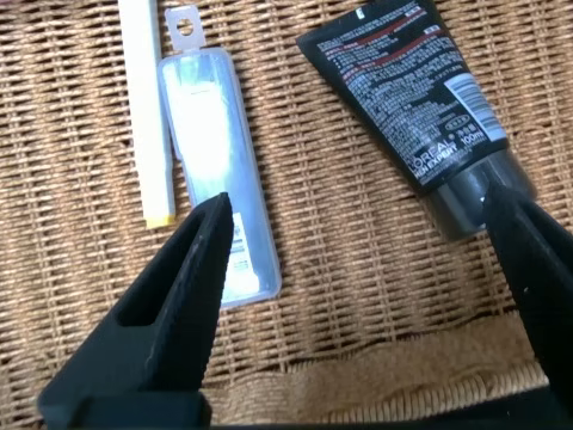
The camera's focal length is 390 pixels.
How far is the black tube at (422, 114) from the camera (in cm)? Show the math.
Actual size ≈ 5.1 cm
Edge pixels: (378, 140), (478, 84)
Apparent size = √((478 - 378)² + (140 - 84)²) = 115 px
Distance from the camera = focal length · actual size / apparent size = 390 · 5.1 / 115 = 17.3 cm
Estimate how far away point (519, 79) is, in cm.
21.3
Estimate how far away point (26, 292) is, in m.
0.200
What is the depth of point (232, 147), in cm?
19.0
